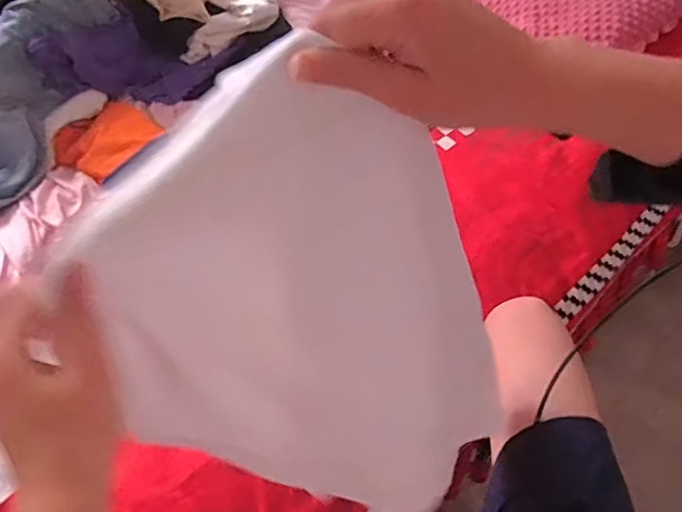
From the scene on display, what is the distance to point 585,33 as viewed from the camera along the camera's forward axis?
3.533 feet

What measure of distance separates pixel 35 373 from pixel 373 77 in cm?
23.7

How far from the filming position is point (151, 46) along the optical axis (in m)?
1.05

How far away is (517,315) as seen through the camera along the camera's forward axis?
704 millimetres

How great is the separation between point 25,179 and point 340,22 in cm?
78.3

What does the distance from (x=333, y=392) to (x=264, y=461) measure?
8.4cm

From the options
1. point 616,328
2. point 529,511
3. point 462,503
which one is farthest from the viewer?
point 616,328

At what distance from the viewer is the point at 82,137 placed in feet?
3.18

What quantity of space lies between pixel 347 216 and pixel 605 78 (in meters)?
0.16

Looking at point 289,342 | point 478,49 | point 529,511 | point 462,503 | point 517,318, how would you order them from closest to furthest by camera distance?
point 478,49 → point 289,342 → point 529,511 → point 517,318 → point 462,503

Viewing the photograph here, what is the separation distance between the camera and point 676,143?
0.29 meters

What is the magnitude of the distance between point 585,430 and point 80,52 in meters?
0.92

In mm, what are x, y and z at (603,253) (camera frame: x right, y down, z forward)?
(417, -4, 891)

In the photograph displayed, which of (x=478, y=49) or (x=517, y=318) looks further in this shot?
(x=517, y=318)

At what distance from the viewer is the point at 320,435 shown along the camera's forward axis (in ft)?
1.34

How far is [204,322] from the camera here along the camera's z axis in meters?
0.38

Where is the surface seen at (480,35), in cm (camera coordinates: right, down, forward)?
(7.1, -11.1, 28.7)

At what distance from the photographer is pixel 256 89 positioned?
0.983 feet

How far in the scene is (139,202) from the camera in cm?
33.0

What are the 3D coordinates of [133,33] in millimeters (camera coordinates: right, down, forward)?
(-354, -384, 1029)

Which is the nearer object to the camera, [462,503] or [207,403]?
[207,403]

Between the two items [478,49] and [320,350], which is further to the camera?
[320,350]

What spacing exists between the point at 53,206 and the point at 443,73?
75.1cm
